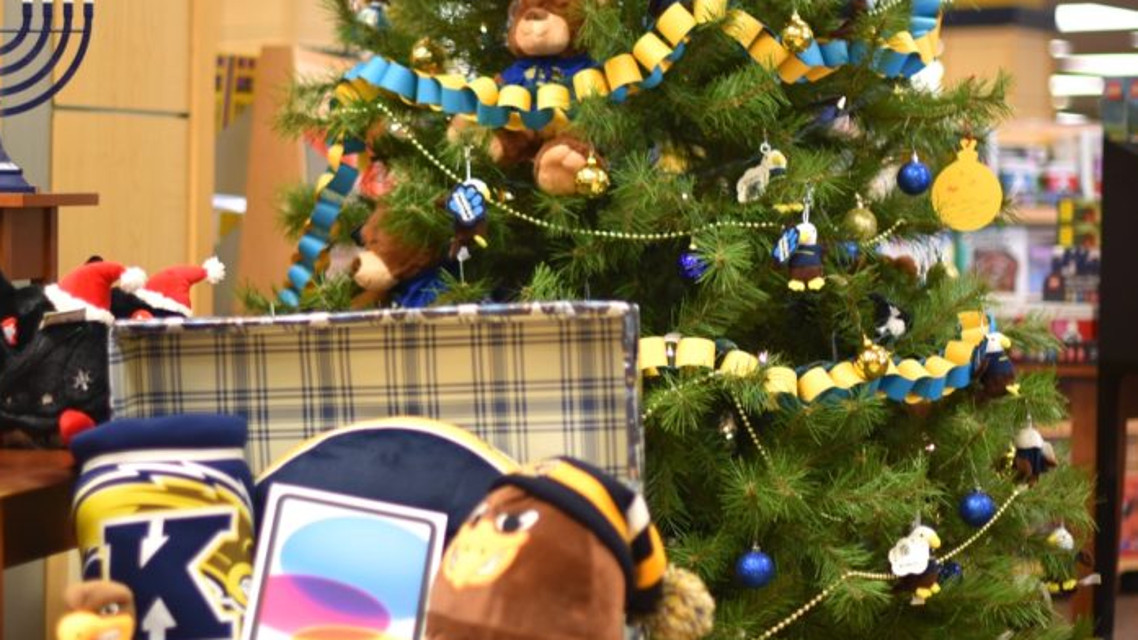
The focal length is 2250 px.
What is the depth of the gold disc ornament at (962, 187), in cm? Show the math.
Endpoints: (967, 140), (967, 234)
True size ≈ 12.9 cm
Size in the image = 234 − 140 = 94 px
Depth = focal length × true size ÷ size in the image = 2250 × 12.9 ÷ 94 = 308.8 cm
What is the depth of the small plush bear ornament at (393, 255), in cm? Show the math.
Endpoints: (361, 227), (437, 296)
True size ≈ 14.2 cm
Size in the image = √((437 − 361)² + (296 − 227)²) = 103 px
Depth = focal length × true size ÷ size in the image = 2250 × 14.2 ÷ 103 = 310.2 cm
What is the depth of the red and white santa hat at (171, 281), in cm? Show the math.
Endpoints: (118, 288), (225, 272)
True size ≈ 13.6 cm
Size in the image = √((225 − 118)² + (288 − 272)²) = 108 px
Depth = focal length × true size ÷ size in the image = 2250 × 13.6 ÷ 108 = 283.3 cm
